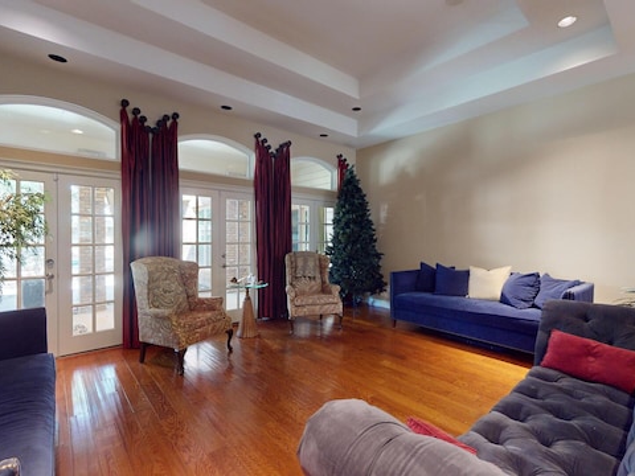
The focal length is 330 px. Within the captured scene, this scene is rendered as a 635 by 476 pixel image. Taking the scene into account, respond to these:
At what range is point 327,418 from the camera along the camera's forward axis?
82cm

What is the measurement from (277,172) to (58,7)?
3.01m

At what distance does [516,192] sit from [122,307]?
5.20 metres

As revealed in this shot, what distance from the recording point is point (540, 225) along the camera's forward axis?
13.6ft

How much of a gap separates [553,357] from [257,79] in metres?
4.26

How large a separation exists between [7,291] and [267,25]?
3778 mm

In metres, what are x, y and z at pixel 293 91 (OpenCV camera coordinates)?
(-0.33, -2.04, 4.65)

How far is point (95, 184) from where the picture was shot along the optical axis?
389cm

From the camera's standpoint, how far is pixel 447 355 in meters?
3.67

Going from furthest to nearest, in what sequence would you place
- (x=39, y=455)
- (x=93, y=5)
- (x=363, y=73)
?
(x=363, y=73)
(x=93, y=5)
(x=39, y=455)

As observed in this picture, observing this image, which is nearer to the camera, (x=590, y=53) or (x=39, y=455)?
(x=39, y=455)

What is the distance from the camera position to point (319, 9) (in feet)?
10.7

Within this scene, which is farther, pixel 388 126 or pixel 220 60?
pixel 388 126

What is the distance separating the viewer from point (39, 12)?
3.02m

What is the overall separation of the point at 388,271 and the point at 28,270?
5.09m

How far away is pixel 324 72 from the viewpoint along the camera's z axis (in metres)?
4.35

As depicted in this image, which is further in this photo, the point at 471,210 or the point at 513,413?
the point at 471,210

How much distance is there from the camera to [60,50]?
3199 millimetres

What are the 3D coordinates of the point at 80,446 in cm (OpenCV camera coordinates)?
(-150, 132, 218)

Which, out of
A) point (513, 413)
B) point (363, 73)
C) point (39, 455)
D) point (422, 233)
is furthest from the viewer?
point (422, 233)

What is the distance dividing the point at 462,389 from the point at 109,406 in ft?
9.46

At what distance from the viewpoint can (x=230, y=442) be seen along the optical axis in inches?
85.8

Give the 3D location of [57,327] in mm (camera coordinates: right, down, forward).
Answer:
(-2773, 957, 3680)
